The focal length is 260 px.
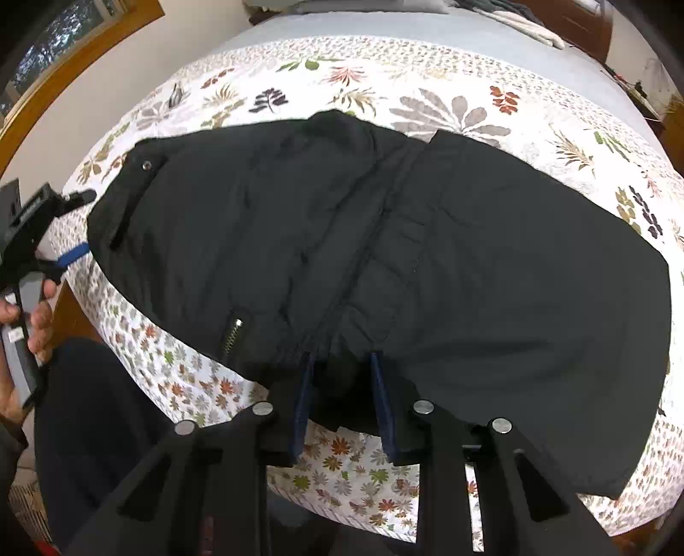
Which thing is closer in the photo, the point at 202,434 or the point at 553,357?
the point at 202,434

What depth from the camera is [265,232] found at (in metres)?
0.177

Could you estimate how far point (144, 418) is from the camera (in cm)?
17.8

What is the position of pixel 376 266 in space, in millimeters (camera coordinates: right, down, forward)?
(20, -13, 147)

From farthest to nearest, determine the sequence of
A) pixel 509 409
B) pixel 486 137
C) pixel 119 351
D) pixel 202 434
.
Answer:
1. pixel 486 137
2. pixel 119 351
3. pixel 509 409
4. pixel 202 434

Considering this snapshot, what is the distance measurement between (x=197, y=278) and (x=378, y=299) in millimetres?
129

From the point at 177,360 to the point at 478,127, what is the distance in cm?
41.2

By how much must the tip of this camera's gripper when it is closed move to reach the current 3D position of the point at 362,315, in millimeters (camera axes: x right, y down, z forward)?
(10, -23, 12)

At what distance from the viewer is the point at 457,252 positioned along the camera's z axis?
148 millimetres

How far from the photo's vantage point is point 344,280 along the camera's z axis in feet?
0.513

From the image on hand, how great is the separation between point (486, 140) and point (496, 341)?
24.8 cm

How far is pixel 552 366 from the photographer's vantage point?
0.417 feet

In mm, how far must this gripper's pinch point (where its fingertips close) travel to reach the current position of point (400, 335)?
35

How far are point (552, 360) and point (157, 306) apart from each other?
29.6 centimetres

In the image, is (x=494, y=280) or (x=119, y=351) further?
(x=119, y=351)

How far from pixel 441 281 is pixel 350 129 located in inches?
5.94

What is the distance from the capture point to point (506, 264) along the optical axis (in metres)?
0.145

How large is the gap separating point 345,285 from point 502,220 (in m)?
0.117

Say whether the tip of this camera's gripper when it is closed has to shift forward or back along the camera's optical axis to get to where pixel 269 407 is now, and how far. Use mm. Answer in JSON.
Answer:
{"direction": "back", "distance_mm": 54}

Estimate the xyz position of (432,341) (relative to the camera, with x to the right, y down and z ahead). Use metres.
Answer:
(0.051, 0.028, 0.139)

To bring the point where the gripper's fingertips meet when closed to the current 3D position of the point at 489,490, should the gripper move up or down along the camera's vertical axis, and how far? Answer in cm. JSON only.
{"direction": "down", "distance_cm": 2.0}

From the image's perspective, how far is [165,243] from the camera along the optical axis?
0.592 feet

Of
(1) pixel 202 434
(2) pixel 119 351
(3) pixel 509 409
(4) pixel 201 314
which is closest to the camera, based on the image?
(1) pixel 202 434

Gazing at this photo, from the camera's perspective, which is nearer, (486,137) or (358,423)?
(358,423)

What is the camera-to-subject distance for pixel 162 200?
193 millimetres

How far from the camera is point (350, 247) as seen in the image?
16.2cm

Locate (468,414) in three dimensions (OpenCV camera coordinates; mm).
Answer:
(74, 72, 129)
